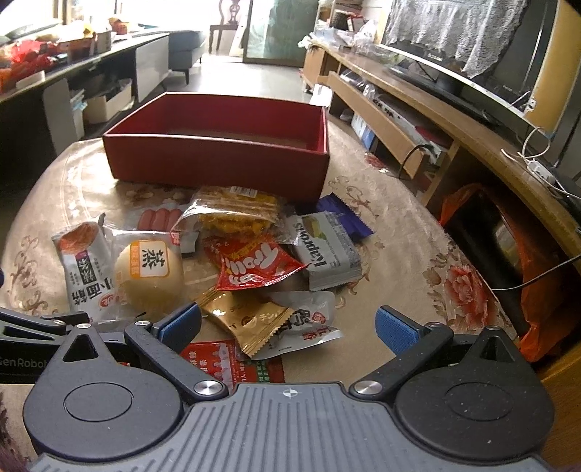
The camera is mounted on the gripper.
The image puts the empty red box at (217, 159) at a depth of 27.2 cm.
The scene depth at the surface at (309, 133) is 40.3 cm.
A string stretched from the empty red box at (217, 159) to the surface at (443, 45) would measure 72.8 cm.
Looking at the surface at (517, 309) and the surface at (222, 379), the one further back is the surface at (517, 309).
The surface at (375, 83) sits 50.5 cm from the camera.
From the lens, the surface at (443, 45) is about 50.9 cm away.
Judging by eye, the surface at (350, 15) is 108.4 cm from the camera.
